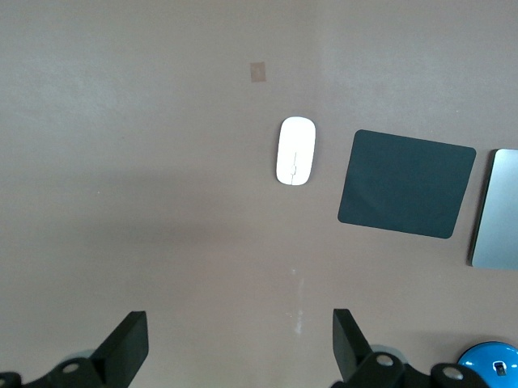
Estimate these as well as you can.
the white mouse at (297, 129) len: 0.110 meters
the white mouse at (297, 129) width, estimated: 0.058 meters
